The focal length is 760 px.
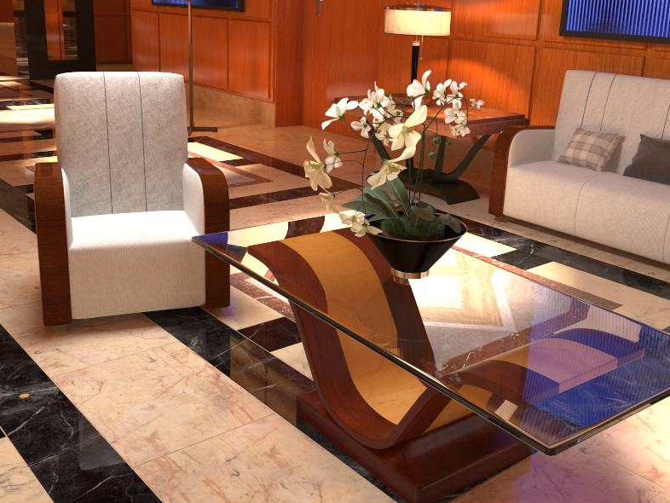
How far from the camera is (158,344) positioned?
295 centimetres

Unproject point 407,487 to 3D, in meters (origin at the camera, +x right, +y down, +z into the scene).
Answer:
(0.20, 0.64, 2.09)

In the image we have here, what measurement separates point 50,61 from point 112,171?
27.9 ft

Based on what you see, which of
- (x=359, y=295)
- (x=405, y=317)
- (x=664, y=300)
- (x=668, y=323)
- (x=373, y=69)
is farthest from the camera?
(x=373, y=69)

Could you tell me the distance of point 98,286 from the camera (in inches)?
118

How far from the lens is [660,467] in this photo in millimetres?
2291

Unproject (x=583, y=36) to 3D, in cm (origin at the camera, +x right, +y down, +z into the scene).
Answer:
(159, -137, 472)

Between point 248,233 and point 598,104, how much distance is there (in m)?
2.72

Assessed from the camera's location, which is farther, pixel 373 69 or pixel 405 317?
pixel 373 69

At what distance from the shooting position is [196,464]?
2237mm

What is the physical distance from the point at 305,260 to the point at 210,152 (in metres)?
4.17

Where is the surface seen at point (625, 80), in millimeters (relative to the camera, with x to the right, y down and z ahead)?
(1709, -1005, 4368)

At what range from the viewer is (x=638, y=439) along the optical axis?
2432 millimetres

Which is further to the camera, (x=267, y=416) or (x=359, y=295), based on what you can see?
(x=267, y=416)

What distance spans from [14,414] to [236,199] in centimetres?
272

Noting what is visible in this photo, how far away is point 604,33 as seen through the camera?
4.61 meters

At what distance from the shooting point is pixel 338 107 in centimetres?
211

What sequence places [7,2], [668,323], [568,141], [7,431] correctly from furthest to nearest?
[7,2] > [568,141] > [668,323] > [7,431]

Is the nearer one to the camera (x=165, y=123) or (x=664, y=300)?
(x=165, y=123)

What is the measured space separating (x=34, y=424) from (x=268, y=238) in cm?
95

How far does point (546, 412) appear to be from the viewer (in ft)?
5.30

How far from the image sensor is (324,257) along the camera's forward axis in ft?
8.20

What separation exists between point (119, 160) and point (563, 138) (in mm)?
2779
